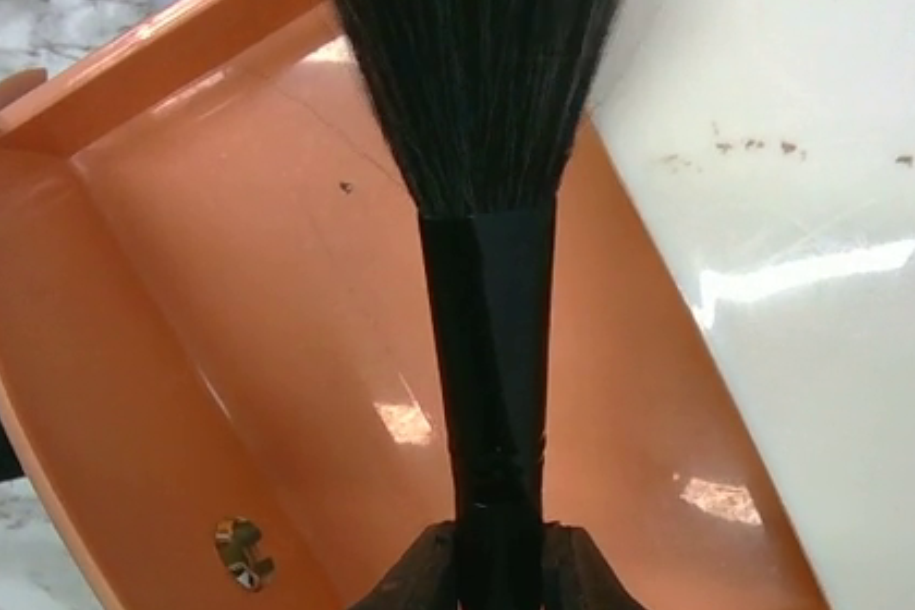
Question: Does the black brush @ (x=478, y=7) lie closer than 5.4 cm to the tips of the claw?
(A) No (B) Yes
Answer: A

